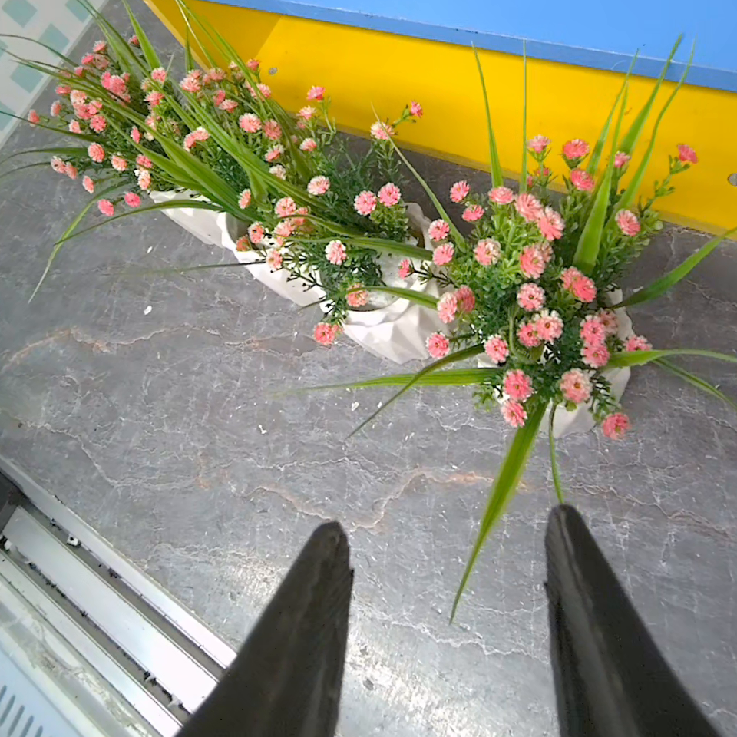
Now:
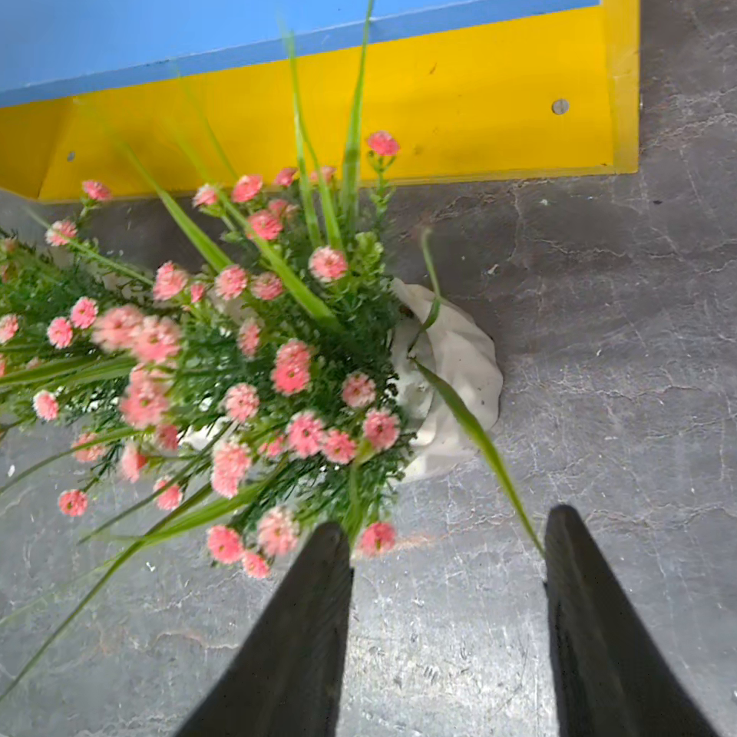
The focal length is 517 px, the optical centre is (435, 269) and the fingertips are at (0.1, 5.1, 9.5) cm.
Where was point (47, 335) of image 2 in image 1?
[354, 201]
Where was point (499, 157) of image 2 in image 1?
[669, 202]
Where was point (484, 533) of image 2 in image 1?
[578, 496]
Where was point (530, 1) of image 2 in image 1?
out of view
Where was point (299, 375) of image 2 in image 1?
[588, 292]
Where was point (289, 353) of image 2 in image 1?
[574, 276]
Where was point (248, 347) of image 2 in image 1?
[528, 264]
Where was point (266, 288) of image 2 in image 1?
[548, 226]
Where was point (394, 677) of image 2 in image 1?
[470, 587]
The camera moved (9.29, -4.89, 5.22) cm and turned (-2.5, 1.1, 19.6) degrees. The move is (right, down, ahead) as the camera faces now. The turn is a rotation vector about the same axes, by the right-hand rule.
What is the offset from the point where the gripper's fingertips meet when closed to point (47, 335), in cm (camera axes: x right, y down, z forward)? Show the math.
In image 1: (354, 201)
Lens distortion: small
With the camera's turn undone = (354, 201) rotated by (2.5, -1.1, -19.6) degrees = (321, 211)
Shift in x = 321 - 47 = 274 px
Pixels from centre = 321 - 435 = -114 px
Depth = (focal length * move right - pixels from centre * move ahead) / shift = (517 * 9.29 - (-114) * 5.22) / 274 = (4802.93 - (-595.08)) / 274 = 5398.01 / 274 = 19.7 cm
Right of the camera = (x - centre x) * depth / focal length = (47 - 435) * 19.7 / 517 = -14.8 cm
Down from the camera = (y - centre y) * depth / focal length = (335 - 269) * 19.7 / 517 = 2.5 cm
From the fingertips = (right, down, depth) - fingertips = (-14.8, 2.5, 19.7) - (0.1, 5.1, 9.5) = (-14.9, -2.6, 10.2) cm
Would the fingertips close on that exact spot? no
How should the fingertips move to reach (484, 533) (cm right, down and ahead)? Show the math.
In image 1: (578, 496)
Lens distortion: small
With the camera's turn undone = (578, 496) rotated by (2.5, -1.1, -19.6) degrees = (628, 411)
Shift in x = 628 - 484 = 144 px
Pixels from centre = 628 - 435 = 193 px
Depth = (focal length * move right - pixels from centre * move ahead) / shift = (517 * 9.29 - 193 * 5.22) / 144 = (4802.93 - 1007.46) / 144 = 3795.47 / 144 = 26.4 cm
Right of the camera ~ 2.5 cm
Down from the camera ~ 12.6 cm
From the fingertips = (right, down, depth) - fingertips = (2.5, 12.6, 26.4) - (0.1, 5.1, 9.5) = (2.4, 7.5, 16.9) cm
Would the fingertips close on that exact spot? no
